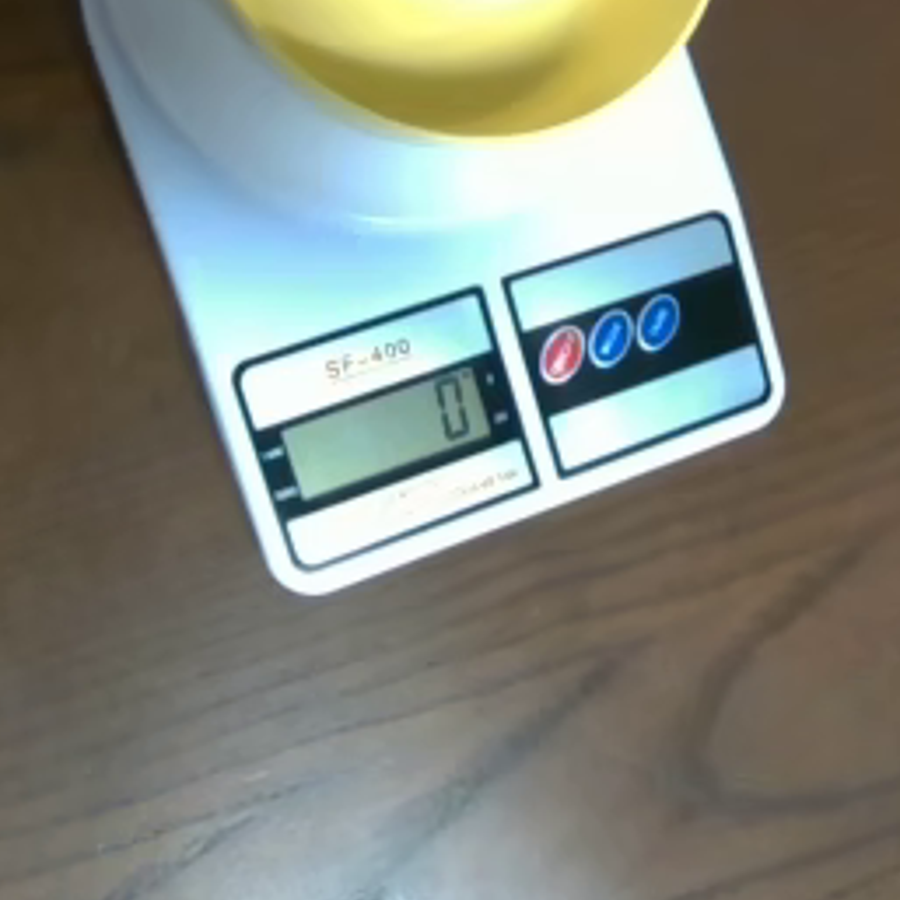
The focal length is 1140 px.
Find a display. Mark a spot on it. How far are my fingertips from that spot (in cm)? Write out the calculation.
Where the fingertips would meet: at (425, 799), depth ≈ 9.5 cm
Display: at (400, 428), depth ≈ 29.0 cm
Forward = object depth - fingertip depth = 29.0 - 9.5 = 19.5 cm
Right of the fingertips ≈ -0.8 cm
Down from the fingertips ≈ -2.5 cm
Straight-line distance = √(forward² + right² + down²) = √(19.5² + (-0.8)² + (-2.5)²) = 19.7 cm
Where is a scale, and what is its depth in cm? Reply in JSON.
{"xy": [478, 313], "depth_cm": 29.4}
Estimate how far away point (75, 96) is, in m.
0.296
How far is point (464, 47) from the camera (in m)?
0.277
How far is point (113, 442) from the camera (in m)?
0.292
